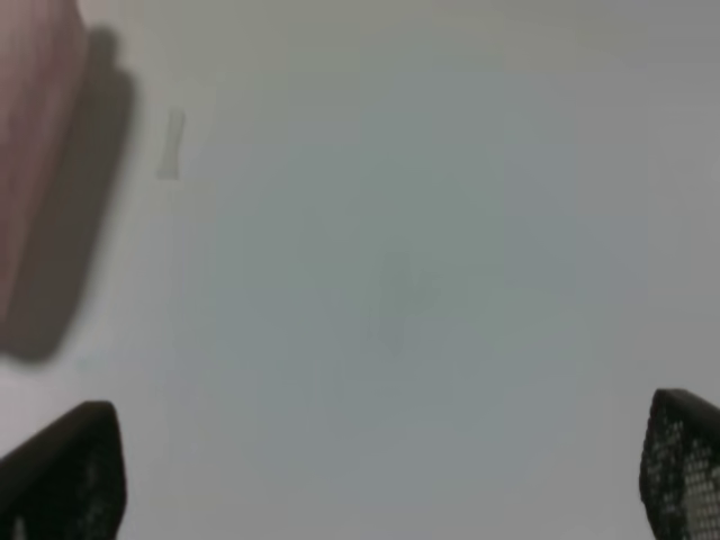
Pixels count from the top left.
**What's the 3D distance point (x=682, y=165) to point (x=259, y=251)?**
24.9 centimetres

**What's the 3D distance point (x=680, y=438) to point (x=110, y=104)?**
34.7 centimetres

**What's the 3D distance point (x=174, y=460) to point (x=297, y=272)?**
10.6 centimetres

**Along the viewing direction, how far away is point (x=110, y=104)?**
37.4 centimetres

**What's the range from the camera to point (x=680, y=438)?**
10.3 centimetres

